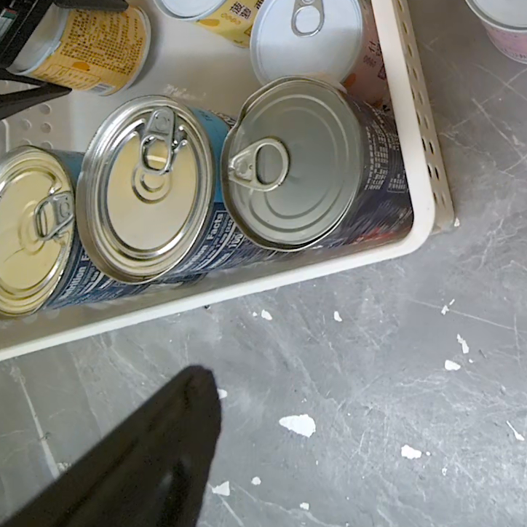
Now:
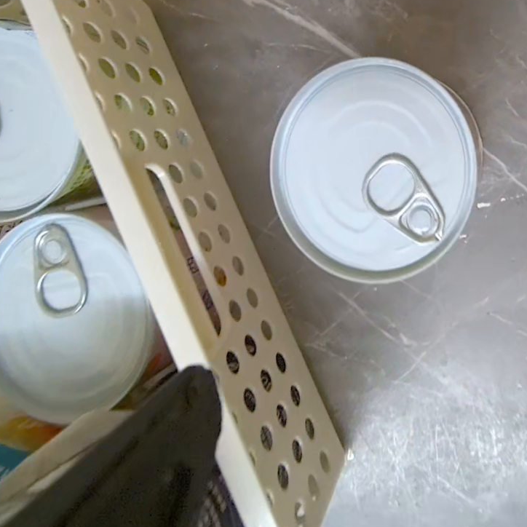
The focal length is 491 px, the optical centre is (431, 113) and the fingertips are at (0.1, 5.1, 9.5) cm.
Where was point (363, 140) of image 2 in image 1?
out of view
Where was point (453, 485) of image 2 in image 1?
out of view
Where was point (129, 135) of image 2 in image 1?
out of view
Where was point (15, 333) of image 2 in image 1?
[273, 45]
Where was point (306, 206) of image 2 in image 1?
out of view
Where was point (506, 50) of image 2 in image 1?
out of view
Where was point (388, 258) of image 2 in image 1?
out of view
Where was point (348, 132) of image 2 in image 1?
out of view
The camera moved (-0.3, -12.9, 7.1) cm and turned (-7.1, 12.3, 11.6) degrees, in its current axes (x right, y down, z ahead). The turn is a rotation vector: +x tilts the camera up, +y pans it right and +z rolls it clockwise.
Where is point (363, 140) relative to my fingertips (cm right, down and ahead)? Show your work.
In image 1: out of view, so can't triangulate
Depth by eye ≈ 17.9 cm
Right of the camera = (x - centre x) × depth / focal length = (363 - 431) × 17.9 / 491 = -2.5 cm
Down from the camera = (y - centre y) × depth / focal length = (140 - 113) × 17.9 / 491 = 1.0 cm
Offset = (right, down, depth) - fingertips = (-2.5, 1.0, 17.9) - (0.1, 5.1, 9.5) = (-2.6, -4.1, 8.4) cm
Between the fingers? no
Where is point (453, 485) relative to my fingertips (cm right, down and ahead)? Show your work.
In image 1: out of view, so can't triangulate
Depth by eye ≈ 23.4 cm
Right of the camera ≈ 1.0 cm
Down from the camera ≈ 16.5 cm
Offset = (right, down, depth) - fingertips = (1.0, 16.5, 23.4) - (0.1, 5.1, 9.5) = (0.9, 11.4, 13.9) cm
Between the fingers? no
